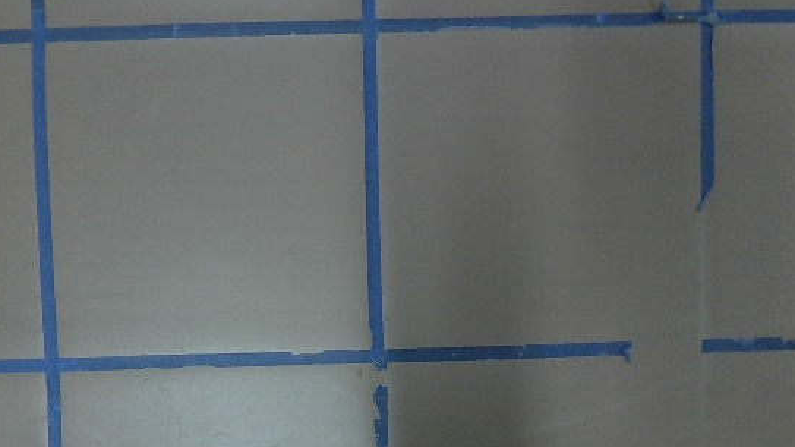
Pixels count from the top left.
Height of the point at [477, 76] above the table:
0.0 cm
